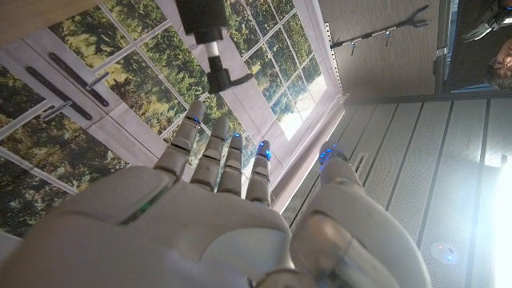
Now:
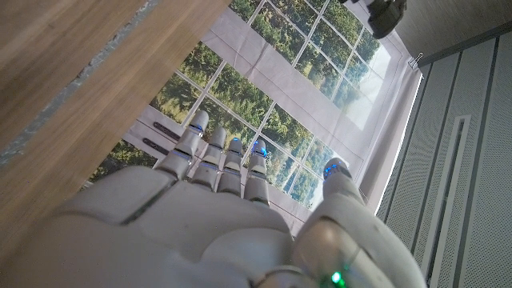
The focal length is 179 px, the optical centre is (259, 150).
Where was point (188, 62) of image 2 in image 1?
[120, 2]
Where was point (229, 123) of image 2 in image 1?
[157, 90]
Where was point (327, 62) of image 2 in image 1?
[275, 70]
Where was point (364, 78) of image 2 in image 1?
[302, 96]
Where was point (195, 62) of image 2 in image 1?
[131, 6]
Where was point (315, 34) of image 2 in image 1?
[271, 39]
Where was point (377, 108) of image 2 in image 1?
[305, 126]
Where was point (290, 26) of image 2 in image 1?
[249, 19]
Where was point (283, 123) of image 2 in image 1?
[219, 110]
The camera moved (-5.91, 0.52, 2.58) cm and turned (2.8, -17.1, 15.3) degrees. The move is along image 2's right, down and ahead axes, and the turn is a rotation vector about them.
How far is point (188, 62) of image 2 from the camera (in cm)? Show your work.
Same point in image 1: (120, 2)
Lens distortion: small, but non-square pixels can throw off triangulation
Estimated depth ≈ 50.0 cm
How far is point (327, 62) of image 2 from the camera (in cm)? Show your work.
Same point in image 1: (275, 70)
Lens distortion: small, but non-square pixels can throw off triangulation
Estimated depth ≈ 68.3 cm
